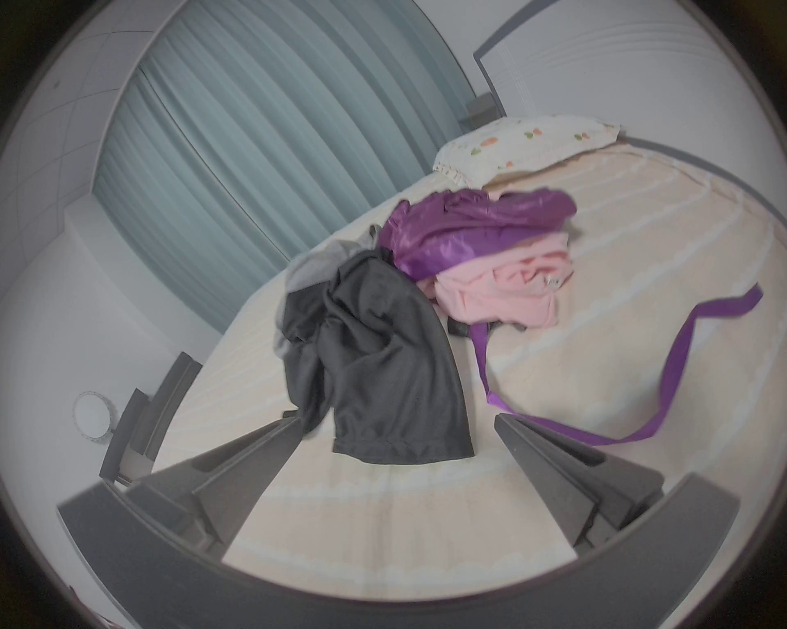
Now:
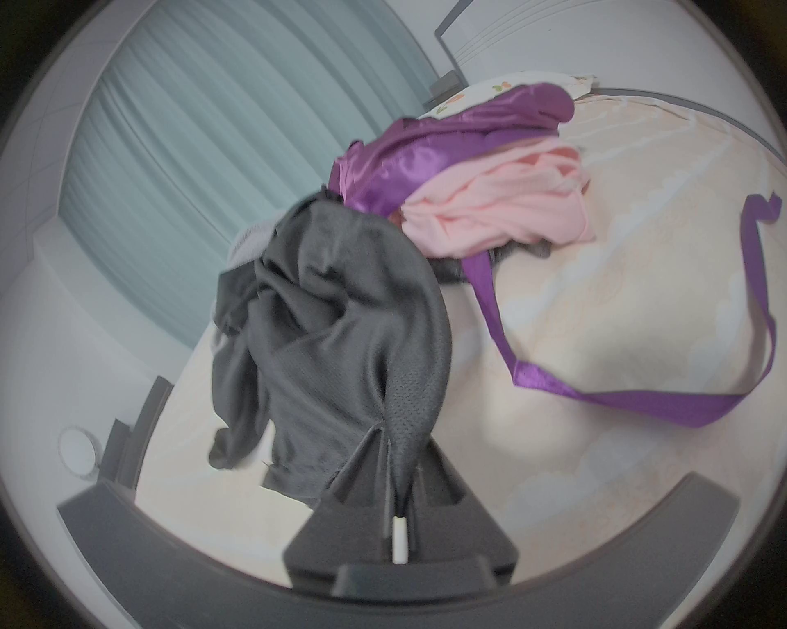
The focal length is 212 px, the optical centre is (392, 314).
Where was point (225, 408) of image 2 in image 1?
[300, 398]
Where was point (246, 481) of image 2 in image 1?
[310, 448]
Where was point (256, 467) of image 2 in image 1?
[320, 439]
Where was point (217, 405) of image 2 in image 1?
[292, 395]
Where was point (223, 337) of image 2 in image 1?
[286, 342]
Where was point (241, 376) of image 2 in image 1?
[312, 376]
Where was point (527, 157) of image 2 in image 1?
[526, 259]
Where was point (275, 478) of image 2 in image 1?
[338, 446]
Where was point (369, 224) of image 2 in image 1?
[413, 295]
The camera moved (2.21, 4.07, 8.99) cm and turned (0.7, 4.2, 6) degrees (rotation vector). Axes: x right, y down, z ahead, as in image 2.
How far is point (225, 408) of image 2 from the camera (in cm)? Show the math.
In image 1: (300, 398)
Lens distortion: too large to triangulate
Depth by eye ~ 14.4 cm
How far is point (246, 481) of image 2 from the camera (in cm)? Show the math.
In image 1: (310, 448)
Lens distortion: too large to triangulate
Depth by eye ~ 12.1 cm
